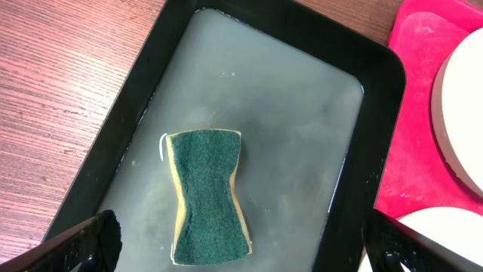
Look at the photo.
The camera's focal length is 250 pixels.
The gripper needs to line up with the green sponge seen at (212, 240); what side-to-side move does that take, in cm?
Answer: Left: 1.8 centimetres
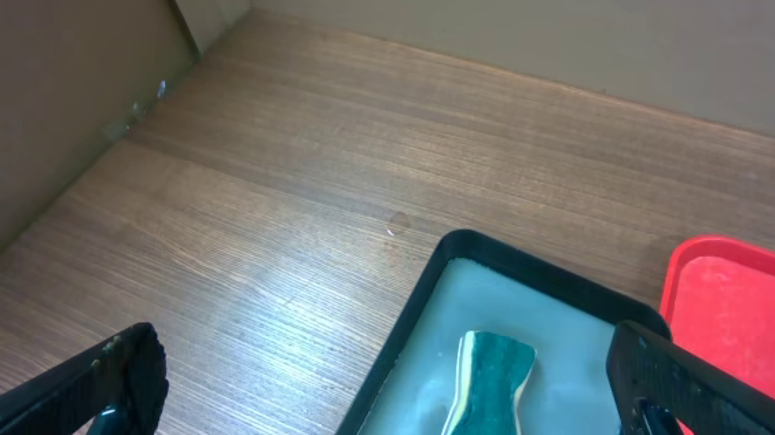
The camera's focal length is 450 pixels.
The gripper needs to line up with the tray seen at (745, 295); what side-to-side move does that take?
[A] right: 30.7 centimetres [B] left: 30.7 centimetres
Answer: [A] right: 30.7 centimetres
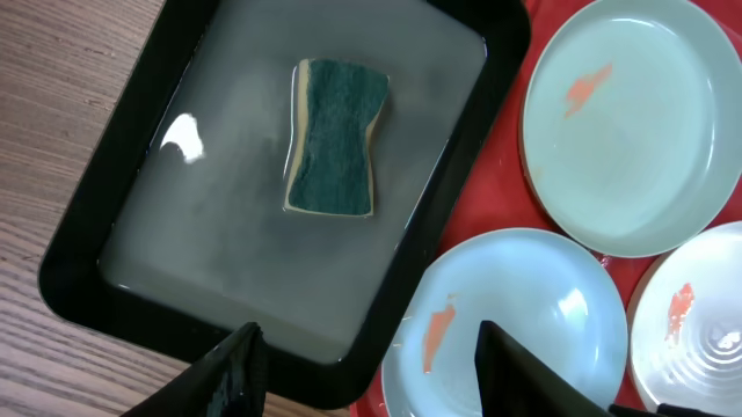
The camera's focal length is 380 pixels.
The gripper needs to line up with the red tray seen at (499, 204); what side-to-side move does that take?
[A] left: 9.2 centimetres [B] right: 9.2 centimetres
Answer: [B] right: 9.2 centimetres
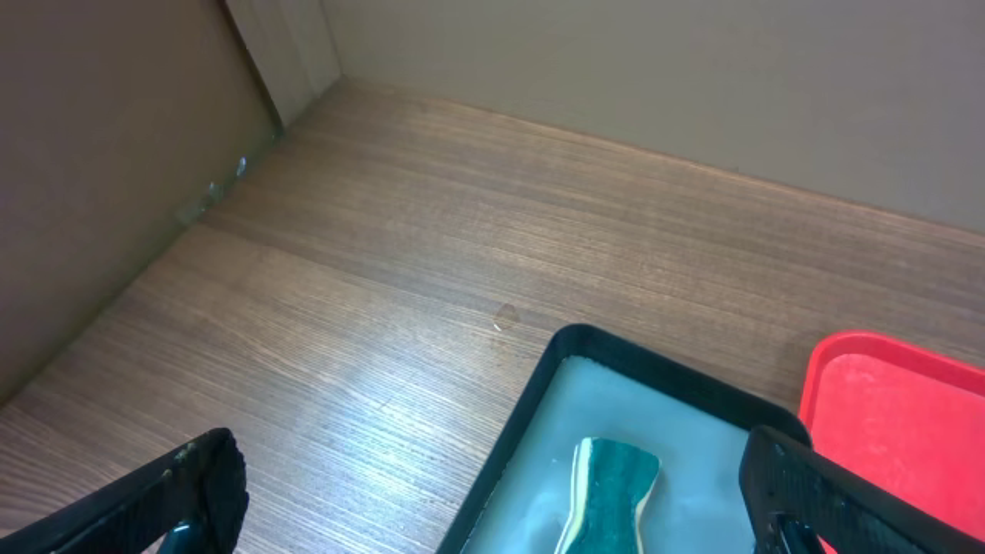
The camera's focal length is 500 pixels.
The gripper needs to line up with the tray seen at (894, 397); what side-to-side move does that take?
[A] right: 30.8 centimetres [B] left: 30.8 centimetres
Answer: [A] right: 30.8 centimetres
